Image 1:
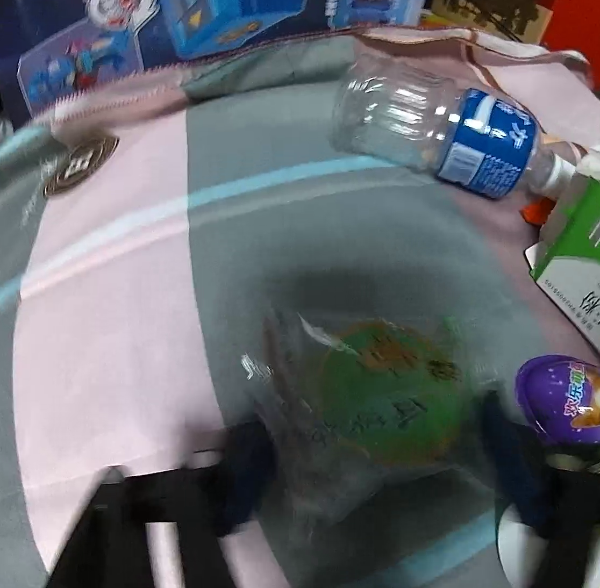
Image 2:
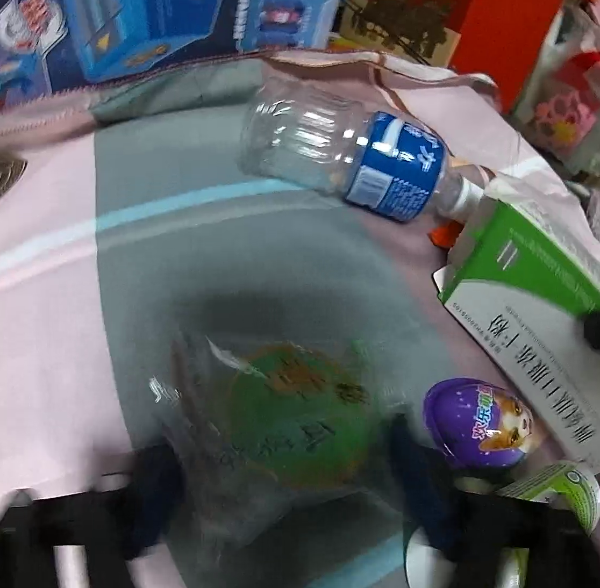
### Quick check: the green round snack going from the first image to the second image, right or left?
left

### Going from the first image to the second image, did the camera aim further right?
yes

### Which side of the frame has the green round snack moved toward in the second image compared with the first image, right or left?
left

